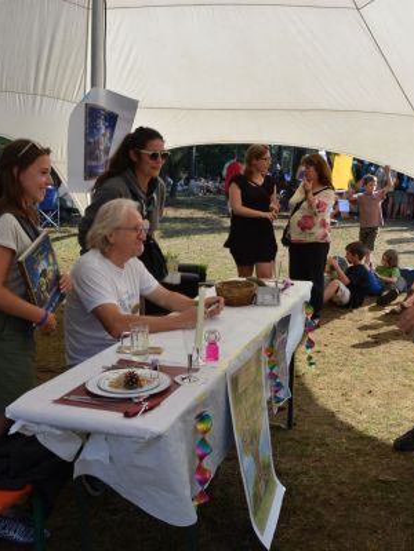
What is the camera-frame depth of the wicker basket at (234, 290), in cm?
334.8
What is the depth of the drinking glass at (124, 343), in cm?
255.2
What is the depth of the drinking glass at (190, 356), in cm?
245.4
